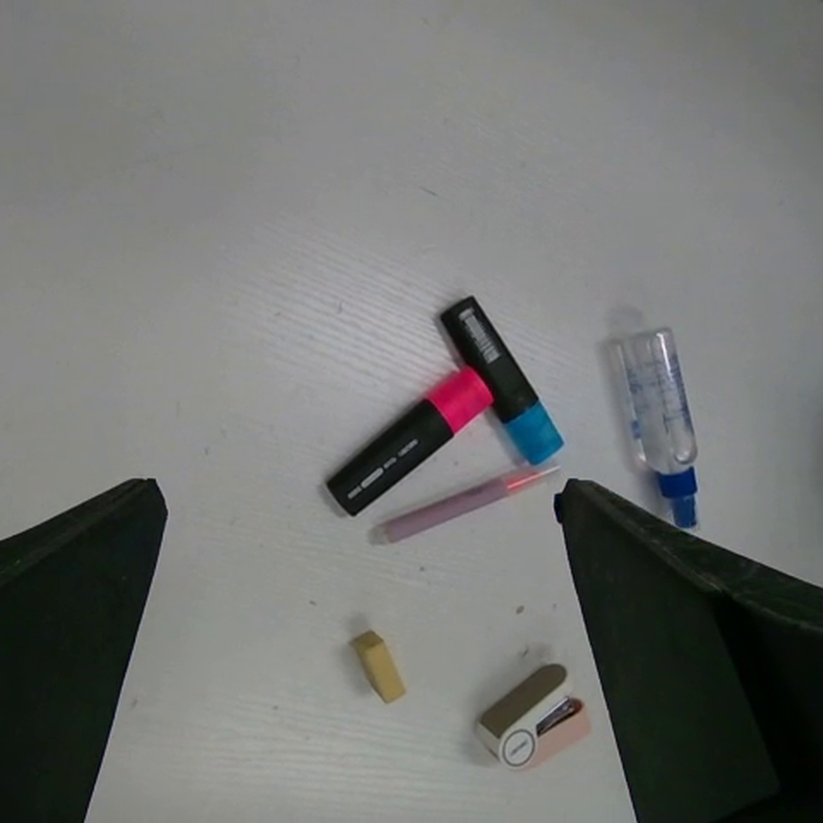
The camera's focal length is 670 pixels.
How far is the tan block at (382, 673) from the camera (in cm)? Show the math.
Physical size: about 3.8 cm
Opposite edges: (362, 633), (395, 699)
Apparent size = sqrt((395 - 362)^2 + (699 - 633)^2) = 74 px
Distance from the camera = focal length * physical size / apparent size = 670 * 3.8 / 74 = 34.4 cm
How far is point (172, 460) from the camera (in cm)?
33.6
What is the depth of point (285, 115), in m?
0.357
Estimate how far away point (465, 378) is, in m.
0.379
